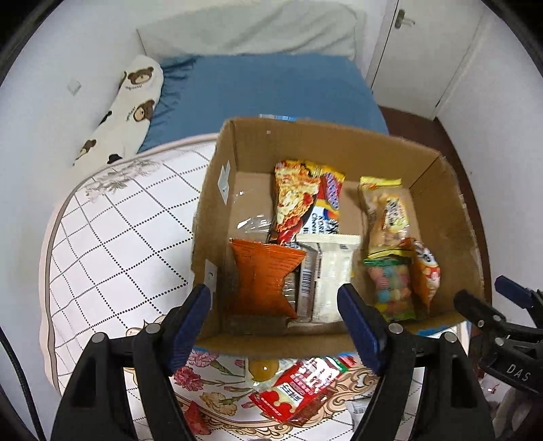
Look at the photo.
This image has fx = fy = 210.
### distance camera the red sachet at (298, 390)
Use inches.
8.3 in from the camera.

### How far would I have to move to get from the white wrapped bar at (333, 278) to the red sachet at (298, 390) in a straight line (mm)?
Looks like 160 mm.

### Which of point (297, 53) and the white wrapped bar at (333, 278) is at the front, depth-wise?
Pretty sure it's the white wrapped bar at (333, 278).

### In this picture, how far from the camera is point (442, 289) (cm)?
I'd say 22.9 cm.

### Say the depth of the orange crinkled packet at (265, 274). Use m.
About 0.214 m from the camera.

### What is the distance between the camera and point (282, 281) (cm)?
The camera is 21.3 cm from point (282, 281).

